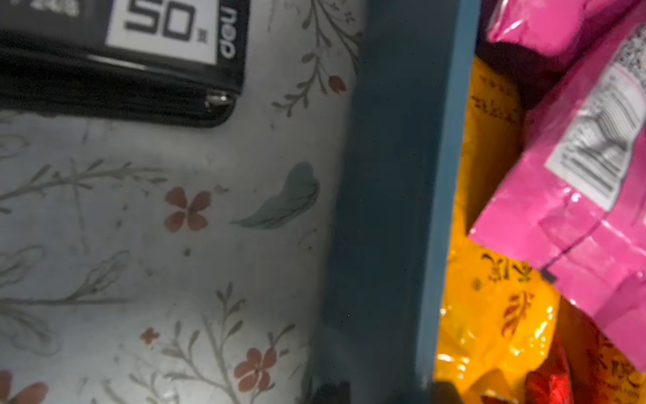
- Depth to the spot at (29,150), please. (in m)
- Approximately 0.109 meters.
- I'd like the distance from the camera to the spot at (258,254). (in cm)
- Approximately 13.6 centimeters.
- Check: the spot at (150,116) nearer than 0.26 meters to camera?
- Yep.
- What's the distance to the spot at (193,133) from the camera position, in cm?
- Approximately 12.4 centimeters.
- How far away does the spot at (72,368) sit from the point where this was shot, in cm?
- Approximately 11.9 centimeters.
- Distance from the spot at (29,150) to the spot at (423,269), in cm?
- Approximately 9.2 centimeters.
